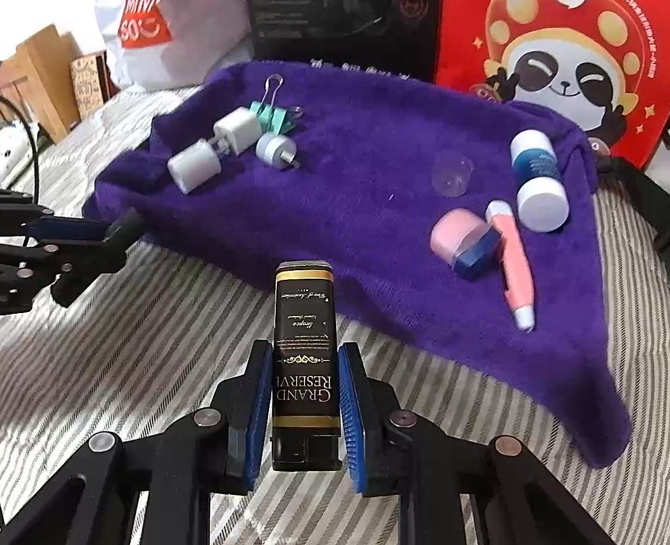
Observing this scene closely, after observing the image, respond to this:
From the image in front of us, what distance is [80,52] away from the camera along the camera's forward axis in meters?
0.549

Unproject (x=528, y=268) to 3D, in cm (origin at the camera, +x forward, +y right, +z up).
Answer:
(19.0, 12.0, 0.1)

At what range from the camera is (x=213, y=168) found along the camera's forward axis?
0.761 feet

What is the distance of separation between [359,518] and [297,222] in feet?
0.561

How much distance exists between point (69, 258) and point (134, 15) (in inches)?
12.08

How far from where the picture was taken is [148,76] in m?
0.337

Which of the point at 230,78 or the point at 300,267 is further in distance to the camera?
the point at 230,78

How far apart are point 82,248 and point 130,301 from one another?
55 mm

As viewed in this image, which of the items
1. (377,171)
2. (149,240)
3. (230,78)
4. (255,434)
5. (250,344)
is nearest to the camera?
(255,434)

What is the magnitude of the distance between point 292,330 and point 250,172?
165mm

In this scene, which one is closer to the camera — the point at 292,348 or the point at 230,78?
the point at 292,348

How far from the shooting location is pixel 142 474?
61 millimetres

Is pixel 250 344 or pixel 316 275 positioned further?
pixel 250 344

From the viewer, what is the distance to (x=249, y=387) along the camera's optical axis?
90 millimetres

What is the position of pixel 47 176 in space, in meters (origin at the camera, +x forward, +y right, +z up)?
(0.288, -0.332, 0.111)

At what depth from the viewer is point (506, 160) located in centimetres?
24.6

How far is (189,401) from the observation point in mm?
157

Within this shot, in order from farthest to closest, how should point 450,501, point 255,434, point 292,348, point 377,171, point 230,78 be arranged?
point 230,78 → point 377,171 → point 292,348 → point 255,434 → point 450,501

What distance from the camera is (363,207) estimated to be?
220 millimetres

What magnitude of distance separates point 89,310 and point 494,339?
23.6 centimetres

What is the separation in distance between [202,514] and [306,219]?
7.26 inches

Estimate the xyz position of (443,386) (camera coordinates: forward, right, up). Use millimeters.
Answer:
(158, 54, -56)

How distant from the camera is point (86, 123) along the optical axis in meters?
0.349
